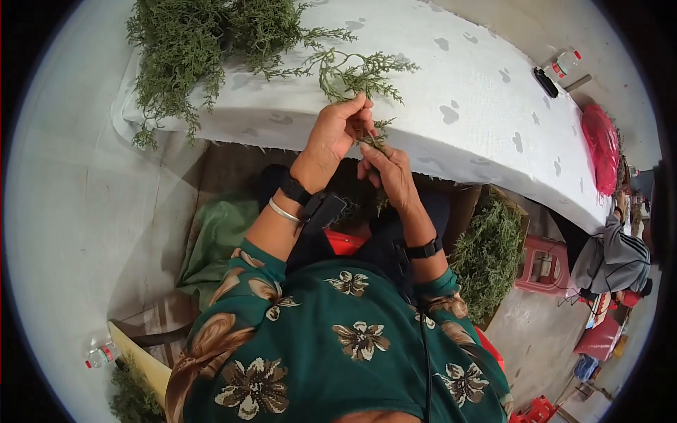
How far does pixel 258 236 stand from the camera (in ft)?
1.04

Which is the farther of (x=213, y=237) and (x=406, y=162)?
(x=213, y=237)

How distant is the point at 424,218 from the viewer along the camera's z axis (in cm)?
31.0

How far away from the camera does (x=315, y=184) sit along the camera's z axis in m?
0.31

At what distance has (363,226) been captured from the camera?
78.1cm

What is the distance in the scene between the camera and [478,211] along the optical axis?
2.007 feet

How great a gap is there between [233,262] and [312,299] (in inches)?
5.46

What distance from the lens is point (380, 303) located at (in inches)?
11.39

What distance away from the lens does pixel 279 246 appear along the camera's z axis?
320mm

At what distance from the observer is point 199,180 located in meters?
1.13

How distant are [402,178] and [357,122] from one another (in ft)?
0.39

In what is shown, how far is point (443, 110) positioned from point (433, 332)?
0.41m

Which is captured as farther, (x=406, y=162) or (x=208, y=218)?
(x=208, y=218)

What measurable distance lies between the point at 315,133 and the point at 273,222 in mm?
146

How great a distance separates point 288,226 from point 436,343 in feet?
0.88

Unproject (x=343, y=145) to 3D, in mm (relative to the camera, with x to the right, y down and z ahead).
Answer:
(9, -102, 303)

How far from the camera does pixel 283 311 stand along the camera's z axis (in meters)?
0.25

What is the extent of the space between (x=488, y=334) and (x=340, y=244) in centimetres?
151.9

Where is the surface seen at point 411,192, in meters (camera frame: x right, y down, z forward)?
(0.107, -0.034, 0.298)

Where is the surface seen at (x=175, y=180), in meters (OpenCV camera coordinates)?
(-0.824, -0.184, 0.872)
